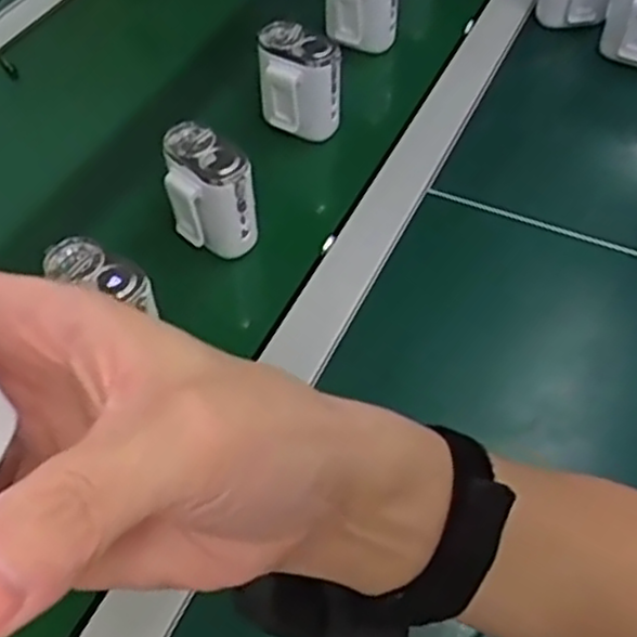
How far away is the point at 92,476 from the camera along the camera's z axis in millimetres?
157

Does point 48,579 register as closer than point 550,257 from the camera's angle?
Yes

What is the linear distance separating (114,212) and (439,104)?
37.7cm

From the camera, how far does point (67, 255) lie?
477 mm

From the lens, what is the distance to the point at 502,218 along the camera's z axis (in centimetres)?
60.7

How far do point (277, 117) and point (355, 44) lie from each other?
0.455 ft

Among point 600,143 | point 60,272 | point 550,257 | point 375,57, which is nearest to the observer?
point 60,272

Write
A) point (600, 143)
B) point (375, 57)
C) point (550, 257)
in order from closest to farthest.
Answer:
point (550, 257)
point (600, 143)
point (375, 57)

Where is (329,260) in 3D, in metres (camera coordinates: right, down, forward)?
(0.013, -0.068, 0.923)

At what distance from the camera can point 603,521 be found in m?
0.30

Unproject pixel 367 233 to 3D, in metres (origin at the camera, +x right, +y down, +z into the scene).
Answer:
(0.056, -0.097, 0.898)

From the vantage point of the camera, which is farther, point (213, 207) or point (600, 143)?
point (600, 143)

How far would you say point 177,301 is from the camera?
0.60m

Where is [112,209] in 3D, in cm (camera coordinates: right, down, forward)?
(-15.1, -8.0, 57.2)

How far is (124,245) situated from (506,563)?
0.40 metres

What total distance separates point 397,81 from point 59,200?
15.23 inches

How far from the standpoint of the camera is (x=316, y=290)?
3.060 feet

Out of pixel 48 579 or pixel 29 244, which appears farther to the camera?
pixel 29 244

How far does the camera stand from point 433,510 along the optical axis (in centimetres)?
24.5

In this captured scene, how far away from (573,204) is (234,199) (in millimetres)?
360

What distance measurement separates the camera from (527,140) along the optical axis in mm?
705

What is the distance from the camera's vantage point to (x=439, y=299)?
26.31 inches

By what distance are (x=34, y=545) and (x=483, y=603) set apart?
18.4cm
